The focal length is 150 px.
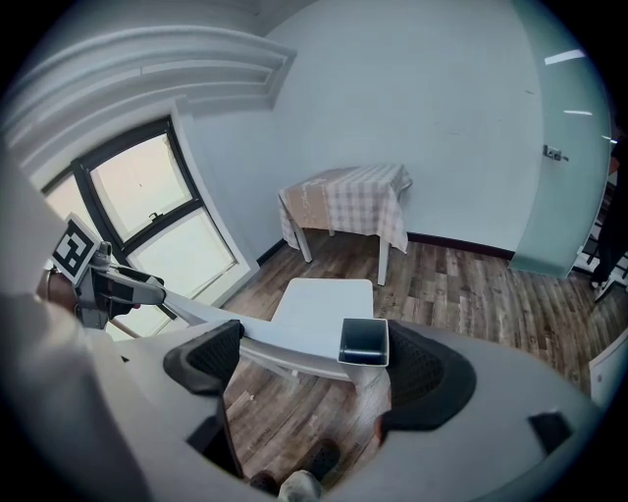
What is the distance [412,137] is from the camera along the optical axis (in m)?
0.85

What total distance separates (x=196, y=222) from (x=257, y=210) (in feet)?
2.08

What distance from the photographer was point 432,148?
32.18 inches

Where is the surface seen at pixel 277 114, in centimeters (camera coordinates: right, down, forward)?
(-40.3, -149.4, 129.6)

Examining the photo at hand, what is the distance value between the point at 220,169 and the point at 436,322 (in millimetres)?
1964

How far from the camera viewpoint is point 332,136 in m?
1.19

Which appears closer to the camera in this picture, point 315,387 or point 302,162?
point 315,387

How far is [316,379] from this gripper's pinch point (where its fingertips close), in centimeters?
85.4

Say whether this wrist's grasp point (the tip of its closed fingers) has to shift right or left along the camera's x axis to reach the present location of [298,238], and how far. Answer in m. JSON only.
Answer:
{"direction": "left", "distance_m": 0.124}

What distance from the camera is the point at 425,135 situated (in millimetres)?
792

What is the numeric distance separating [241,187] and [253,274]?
88.3cm

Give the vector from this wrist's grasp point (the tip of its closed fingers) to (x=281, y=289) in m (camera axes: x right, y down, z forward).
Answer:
(-0.280, 0.304, 1.171)

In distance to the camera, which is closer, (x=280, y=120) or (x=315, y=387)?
(x=315, y=387)

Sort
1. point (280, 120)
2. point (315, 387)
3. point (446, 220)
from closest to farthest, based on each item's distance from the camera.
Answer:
point (315, 387), point (446, 220), point (280, 120)

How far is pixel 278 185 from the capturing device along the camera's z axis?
160.3 centimetres

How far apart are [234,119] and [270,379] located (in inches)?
81.24

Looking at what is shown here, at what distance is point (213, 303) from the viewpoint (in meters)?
1.20

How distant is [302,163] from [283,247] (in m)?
1.02

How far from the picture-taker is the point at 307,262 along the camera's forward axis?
1.49 m

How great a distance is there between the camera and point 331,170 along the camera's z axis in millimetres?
1312

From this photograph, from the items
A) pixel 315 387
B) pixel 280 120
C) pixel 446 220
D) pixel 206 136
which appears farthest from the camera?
pixel 280 120

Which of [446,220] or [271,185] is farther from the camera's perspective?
[271,185]

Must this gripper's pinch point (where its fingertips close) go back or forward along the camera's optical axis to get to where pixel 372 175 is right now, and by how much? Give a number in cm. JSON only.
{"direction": "forward", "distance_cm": 68.5}

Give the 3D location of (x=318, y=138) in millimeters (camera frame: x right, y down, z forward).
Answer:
(46, -1080, 1266)

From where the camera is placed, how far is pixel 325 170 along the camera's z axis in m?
1.44

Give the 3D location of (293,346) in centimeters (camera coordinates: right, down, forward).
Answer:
(-1.1, 5.4, 7.4)

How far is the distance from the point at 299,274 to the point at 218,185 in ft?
3.52
